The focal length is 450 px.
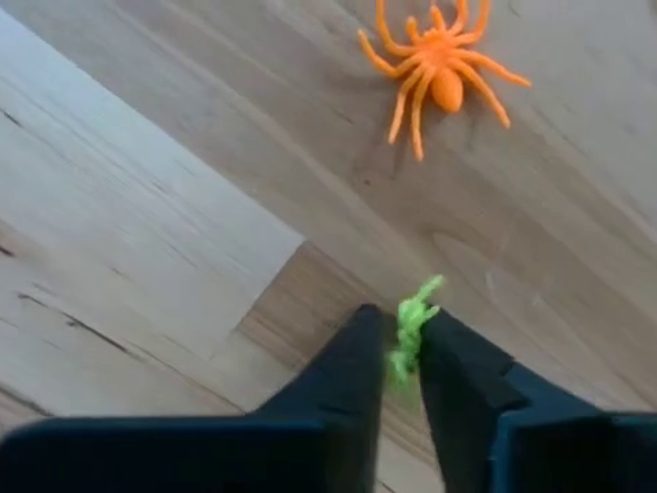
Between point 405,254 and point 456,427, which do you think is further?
point 405,254

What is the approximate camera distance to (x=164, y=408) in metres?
0.119

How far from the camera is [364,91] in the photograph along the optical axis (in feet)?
0.287

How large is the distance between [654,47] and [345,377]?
83 mm

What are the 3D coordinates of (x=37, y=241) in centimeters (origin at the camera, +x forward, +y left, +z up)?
(10.7, 6.7, 0.1)

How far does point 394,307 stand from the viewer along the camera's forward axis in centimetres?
10.2

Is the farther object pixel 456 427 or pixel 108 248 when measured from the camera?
pixel 108 248

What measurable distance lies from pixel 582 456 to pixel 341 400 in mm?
31

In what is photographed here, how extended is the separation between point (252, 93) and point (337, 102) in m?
0.017

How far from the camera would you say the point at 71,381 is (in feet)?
0.393

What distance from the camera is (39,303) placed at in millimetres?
113

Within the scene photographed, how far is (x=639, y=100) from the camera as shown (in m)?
0.081

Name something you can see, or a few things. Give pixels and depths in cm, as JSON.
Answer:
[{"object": "orange spider", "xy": [437, 76], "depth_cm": 8.4}, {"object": "lime-green spider", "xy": [411, 329], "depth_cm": 10.0}]

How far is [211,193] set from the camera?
0.323 feet

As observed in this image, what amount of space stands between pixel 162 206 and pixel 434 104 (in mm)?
62

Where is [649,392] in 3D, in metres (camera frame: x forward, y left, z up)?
(0.101, -0.078, -0.035)

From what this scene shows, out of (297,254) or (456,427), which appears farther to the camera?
(297,254)

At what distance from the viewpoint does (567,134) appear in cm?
8.5
